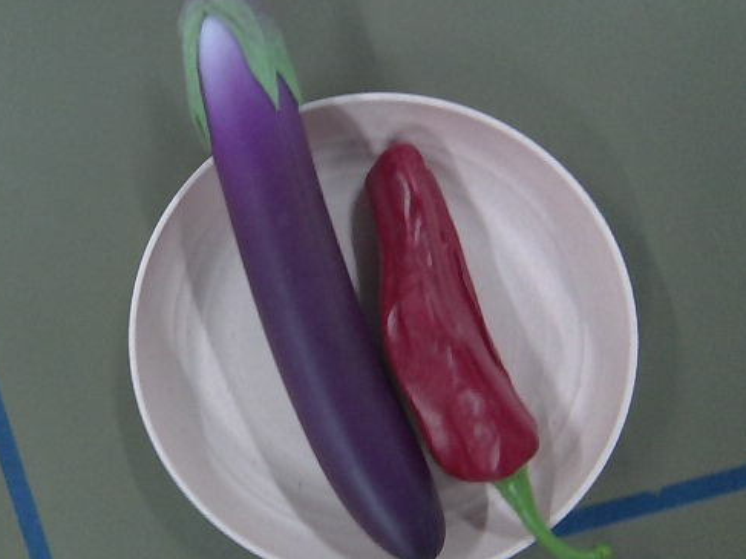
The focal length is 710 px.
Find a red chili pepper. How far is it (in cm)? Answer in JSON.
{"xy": [477, 424], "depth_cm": 26.6}
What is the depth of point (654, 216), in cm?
30.0
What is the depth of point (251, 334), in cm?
31.3
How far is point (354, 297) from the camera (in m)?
0.276
